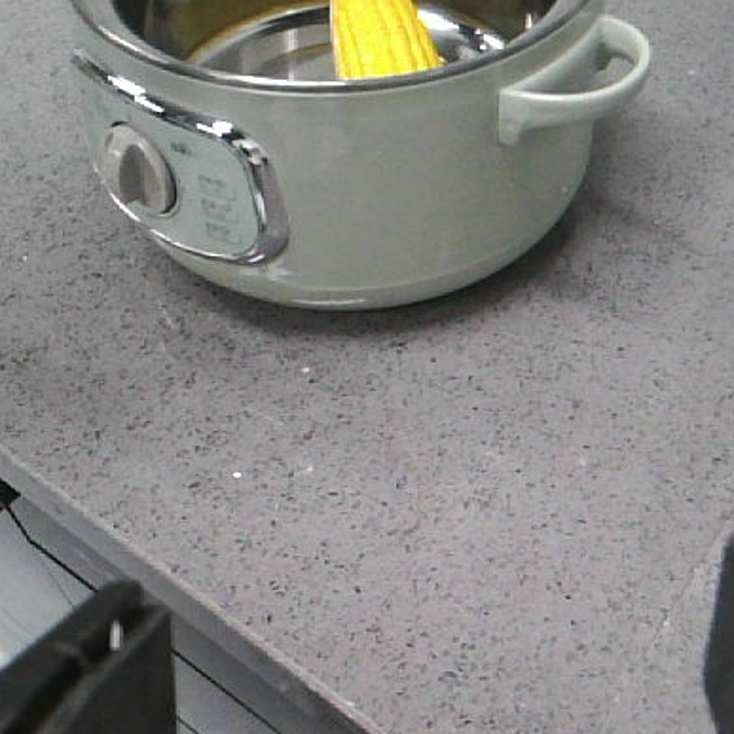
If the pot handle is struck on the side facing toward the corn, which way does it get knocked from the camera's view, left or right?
Right
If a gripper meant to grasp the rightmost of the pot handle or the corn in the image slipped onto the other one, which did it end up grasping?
The corn
